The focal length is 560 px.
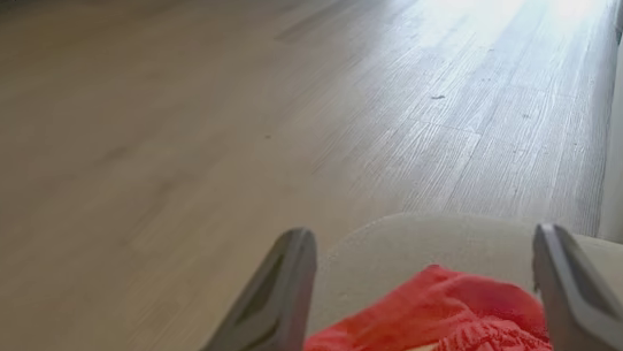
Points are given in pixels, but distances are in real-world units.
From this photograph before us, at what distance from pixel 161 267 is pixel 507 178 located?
2.159ft

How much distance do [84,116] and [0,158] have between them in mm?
206

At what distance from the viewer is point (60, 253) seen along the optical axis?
978 mm

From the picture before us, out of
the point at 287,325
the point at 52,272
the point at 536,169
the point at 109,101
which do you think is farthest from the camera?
the point at 109,101

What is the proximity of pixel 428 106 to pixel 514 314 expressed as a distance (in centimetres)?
116.7

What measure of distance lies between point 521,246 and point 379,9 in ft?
5.871

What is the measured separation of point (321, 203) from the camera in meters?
1.054

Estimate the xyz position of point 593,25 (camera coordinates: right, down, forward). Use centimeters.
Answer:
(100.4, -54.2, 187.9)

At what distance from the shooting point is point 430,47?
5.622 ft

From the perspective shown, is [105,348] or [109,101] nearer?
[105,348]

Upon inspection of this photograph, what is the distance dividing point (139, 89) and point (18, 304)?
72.7 cm

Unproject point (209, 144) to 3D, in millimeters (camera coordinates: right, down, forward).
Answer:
(-207, -65, 1254)

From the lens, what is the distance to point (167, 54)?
5.551ft

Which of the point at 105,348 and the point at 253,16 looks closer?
the point at 105,348

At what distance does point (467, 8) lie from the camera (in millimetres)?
2062

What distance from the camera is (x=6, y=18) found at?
197.4 centimetres

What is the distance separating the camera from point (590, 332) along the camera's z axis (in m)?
0.072

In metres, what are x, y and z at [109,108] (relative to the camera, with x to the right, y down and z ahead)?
(-0.454, -0.153, 1.407)

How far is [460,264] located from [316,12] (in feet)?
5.783

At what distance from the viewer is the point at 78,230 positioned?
102.1cm

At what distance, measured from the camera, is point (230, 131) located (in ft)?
4.254

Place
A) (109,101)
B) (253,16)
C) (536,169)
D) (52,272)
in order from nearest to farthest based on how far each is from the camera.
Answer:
(52,272)
(536,169)
(109,101)
(253,16)
